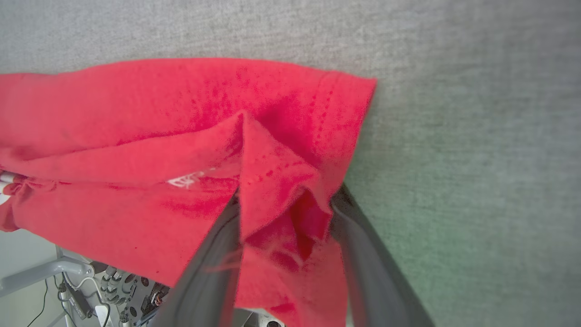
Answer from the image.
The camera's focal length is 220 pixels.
<question>Answer this for the image: pixel <327, 99> closer to the camera than pixel <140, 23>?</question>
<answer>Yes.</answer>
<question>Answer this for the image: pixel <392, 49> closer to the camera than pixel <191, 56>?</question>
<answer>Yes.</answer>
<question>Answer this for the image: pixel <191, 71> closer to the camera than pixel <444, 87>?</question>
<answer>No.</answer>
<question>I want to know how far pixel <444, 92> is from the camera.</question>
<answer>7.3 centimeters.</answer>
<question>I'd like to know the distance between pixel <327, 99> and pixel <444, 87>.</question>
<answer>3.9 centimeters.</answer>
<question>Taking depth into account, what's the distance between pixel <191, 71> and pixel <392, 49>?</question>
<answer>8.4 centimeters.</answer>
